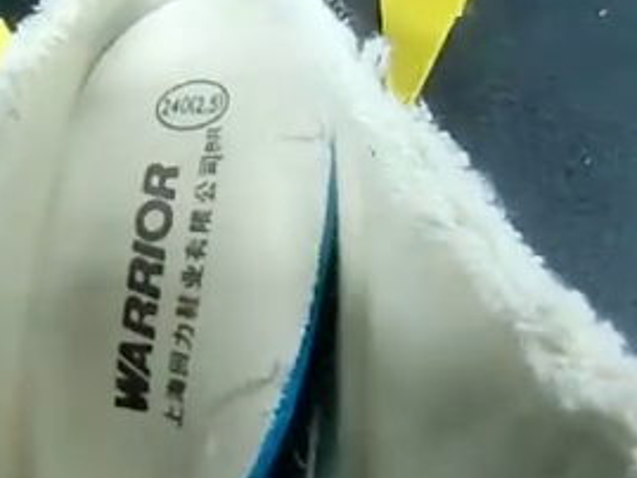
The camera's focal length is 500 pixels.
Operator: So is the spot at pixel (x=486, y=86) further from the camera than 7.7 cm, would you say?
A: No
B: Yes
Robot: B: Yes
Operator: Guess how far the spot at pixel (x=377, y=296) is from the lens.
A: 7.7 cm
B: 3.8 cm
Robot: A: 7.7 cm
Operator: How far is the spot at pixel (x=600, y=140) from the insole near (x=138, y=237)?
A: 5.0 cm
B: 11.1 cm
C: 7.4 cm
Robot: B: 11.1 cm
